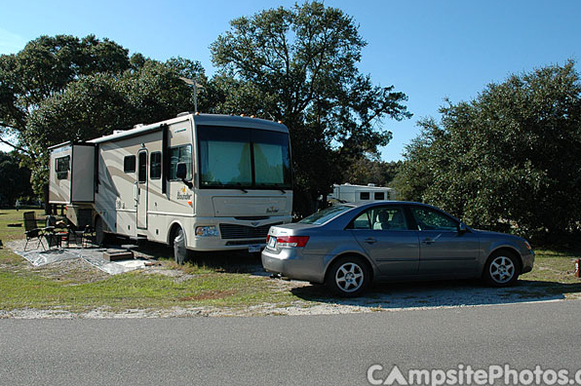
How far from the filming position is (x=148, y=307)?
318 inches

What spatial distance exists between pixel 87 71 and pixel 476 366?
37.4 metres

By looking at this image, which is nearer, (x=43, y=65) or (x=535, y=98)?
(x=535, y=98)

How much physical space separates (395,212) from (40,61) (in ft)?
108

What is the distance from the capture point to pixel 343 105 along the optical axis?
102ft

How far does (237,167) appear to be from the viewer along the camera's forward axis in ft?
39.0

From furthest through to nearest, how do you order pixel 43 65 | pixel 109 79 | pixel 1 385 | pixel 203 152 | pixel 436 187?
1. pixel 43 65
2. pixel 109 79
3. pixel 436 187
4. pixel 203 152
5. pixel 1 385

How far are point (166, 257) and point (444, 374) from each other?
10244 mm

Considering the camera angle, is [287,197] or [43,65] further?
[43,65]

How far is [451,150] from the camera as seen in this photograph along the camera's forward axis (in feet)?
63.0

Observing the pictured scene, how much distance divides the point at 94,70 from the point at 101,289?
31521mm

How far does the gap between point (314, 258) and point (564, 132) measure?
38.9 feet

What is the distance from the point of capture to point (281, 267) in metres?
8.42

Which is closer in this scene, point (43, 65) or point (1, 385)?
point (1, 385)

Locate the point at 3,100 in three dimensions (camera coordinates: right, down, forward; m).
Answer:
(-19.56, -6.28, 35.68)

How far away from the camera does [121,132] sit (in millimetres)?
15495

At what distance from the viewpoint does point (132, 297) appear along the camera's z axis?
8.94 meters

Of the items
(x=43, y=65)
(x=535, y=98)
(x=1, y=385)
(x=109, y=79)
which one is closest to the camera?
(x=1, y=385)

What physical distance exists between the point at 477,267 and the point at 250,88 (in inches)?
809

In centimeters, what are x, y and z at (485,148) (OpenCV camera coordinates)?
(641, -146, 1706)

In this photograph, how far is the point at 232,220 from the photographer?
38.0ft

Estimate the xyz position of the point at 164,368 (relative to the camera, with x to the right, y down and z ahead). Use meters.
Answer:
(-1.19, 1.66, 5.00)

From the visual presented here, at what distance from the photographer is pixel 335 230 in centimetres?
849
